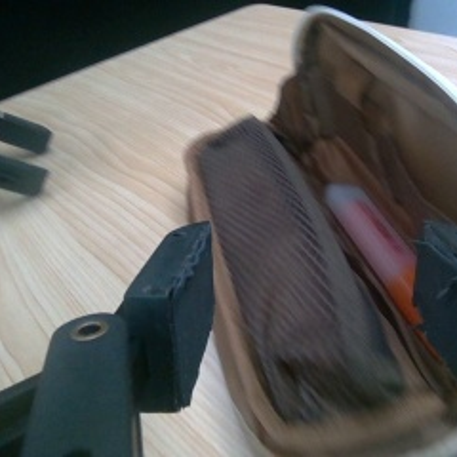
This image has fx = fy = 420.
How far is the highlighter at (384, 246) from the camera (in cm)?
22.6
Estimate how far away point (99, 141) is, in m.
0.376
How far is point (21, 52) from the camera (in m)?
0.540
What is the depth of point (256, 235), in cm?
19.3
